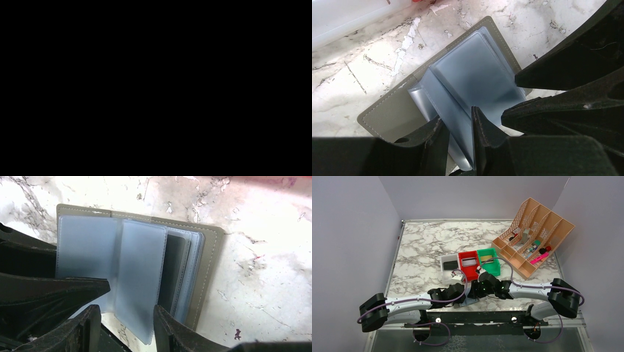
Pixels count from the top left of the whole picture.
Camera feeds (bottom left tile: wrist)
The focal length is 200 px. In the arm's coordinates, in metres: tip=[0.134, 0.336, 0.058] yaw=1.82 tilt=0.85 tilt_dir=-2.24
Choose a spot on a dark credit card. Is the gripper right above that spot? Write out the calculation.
Dark credit card: at (173, 271)
Going straight down, the gripper lands at: (143, 300)
Error right in the picture ≈ 0.021 m
Error up in the picture ≈ 0.026 m
Picture right, in the arm's axes = (cos(yaw), sin(yaw)) = (cos(1.82), sin(1.82)) = (-0.247, 0.969)
Picture up, in the arm's axes = (-sin(yaw), cos(yaw)) = (-0.969, -0.247)
Move = error right × picture right + error up × picture up = 0.021 × (-0.247, 0.969) + 0.026 × (-0.969, -0.247) = (-0.030, 0.014) m
Goal = tip + move = (0.134, 0.336) + (-0.030, 0.014) = (0.104, 0.350) m
Length of the move = √((-0.030)² + 0.014²) = 0.033 m
Lined up (within 0.02 m)? 0.033 ≥ 0.02, so no
